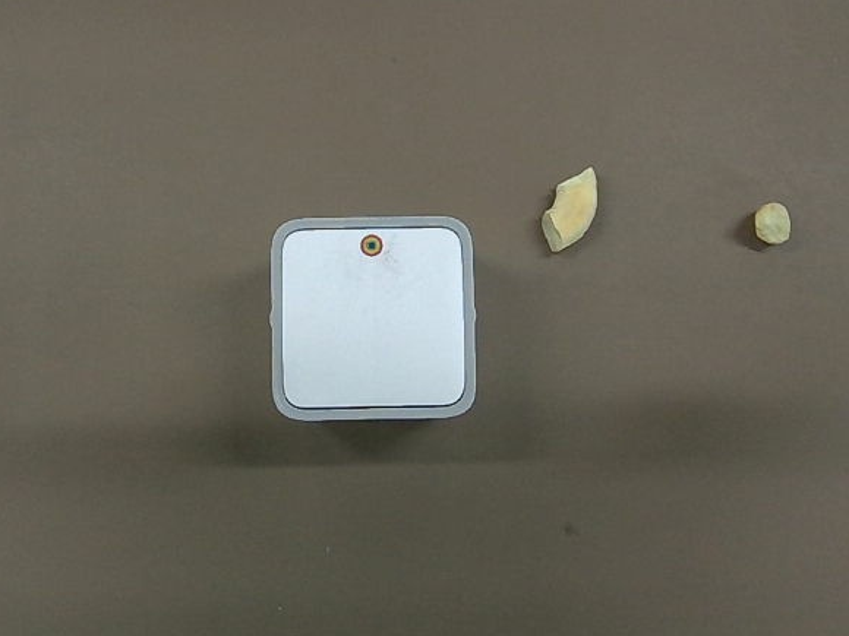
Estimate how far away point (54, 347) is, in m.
0.851
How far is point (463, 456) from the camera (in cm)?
84.2
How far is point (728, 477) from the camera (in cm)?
84.1
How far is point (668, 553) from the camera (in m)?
0.837
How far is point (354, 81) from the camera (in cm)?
87.8
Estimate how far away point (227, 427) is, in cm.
84.5
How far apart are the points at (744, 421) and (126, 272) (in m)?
0.537
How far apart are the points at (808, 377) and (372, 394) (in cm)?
38.4
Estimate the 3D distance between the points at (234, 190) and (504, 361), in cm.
27.4
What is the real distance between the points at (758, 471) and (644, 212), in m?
0.238
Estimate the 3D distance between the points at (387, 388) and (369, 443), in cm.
12.7
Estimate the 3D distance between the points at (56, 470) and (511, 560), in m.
0.388
